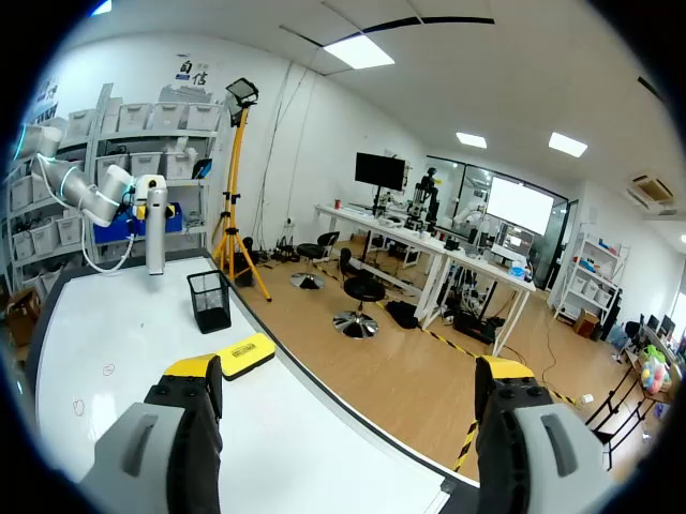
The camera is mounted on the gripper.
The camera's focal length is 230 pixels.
Input: Find the real distance, not the image one, between the holder @ column 209, row 301 and the eraser @ column 237, row 354. Answer in a sentence.
Output: It comes to 0.12 m.
Input: What distance is the holder @ column 209, row 301 from the camera at? Tell me briefly.
Output: Maybe 0.36 m.
Input: how far away is the eraser @ column 237, row 354 from the camera in this shot
Answer in a sentence.
Output: I'd estimate 0.32 m.
Input: Can you tell if pixel column 276, row 253 is closer to the camera than the probe @ column 158, row 225? (yes/no)
Output: no
Input: which is nearer, pixel column 349, row 443 or pixel column 168, row 190
Tell me briefly.
Output: Going with pixel column 349, row 443.
Input: Could you tell me how far apart the probe @ column 158, row 225 and pixel column 396, row 77 really are? Tell me briefly.
Output: About 3.18 m, straight-line.
